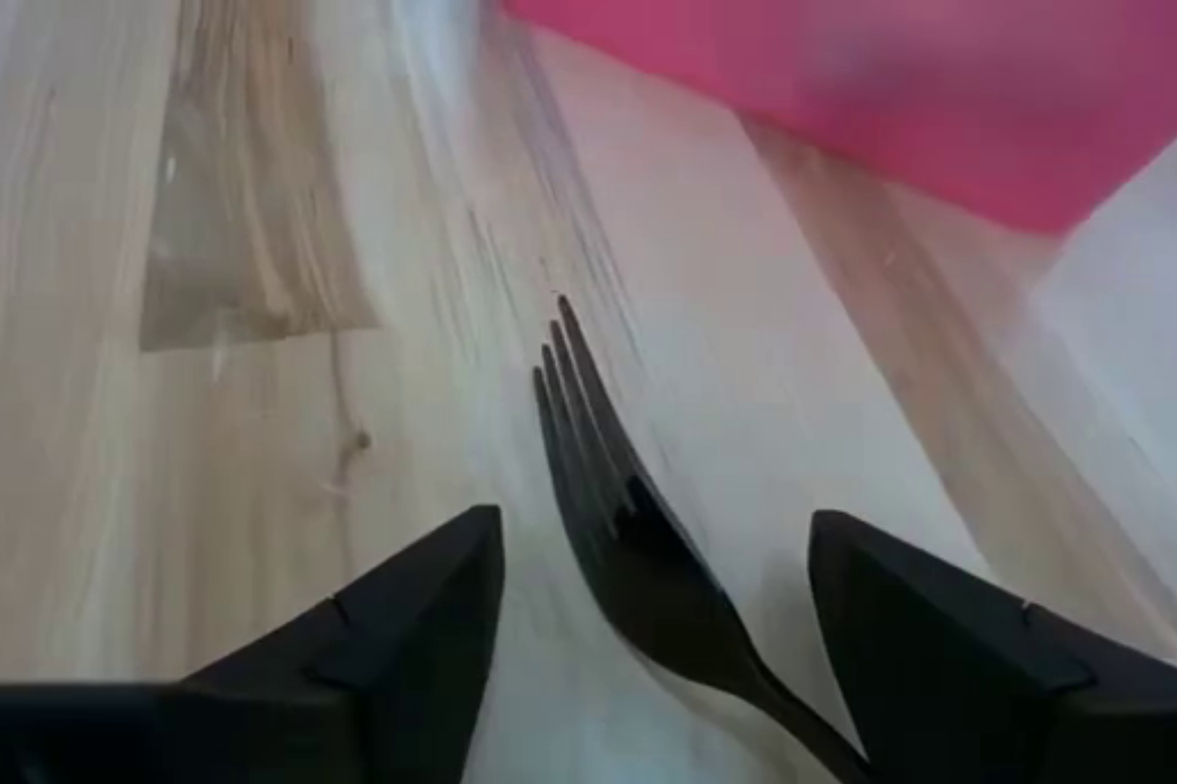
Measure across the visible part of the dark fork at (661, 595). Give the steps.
Real size ≈ 1.6 cm
Opposite edges: (612, 627), (706, 566)
Size in pixels = sqrt((706 - 612)^2 + (627 - 566)^2) = 112 px
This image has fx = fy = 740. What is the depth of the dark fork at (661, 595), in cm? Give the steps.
Distance from the camera = focal length * real size / size in pixels = 740 * 1.6 / 112 = 10.6 cm
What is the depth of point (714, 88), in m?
0.177
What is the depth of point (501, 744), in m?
0.097
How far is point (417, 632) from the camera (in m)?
0.069
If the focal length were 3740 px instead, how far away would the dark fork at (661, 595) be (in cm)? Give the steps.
Distance from the camera = focal length * real size / size in pixels = 3740 * 1.6 / 112 = 53.4 cm
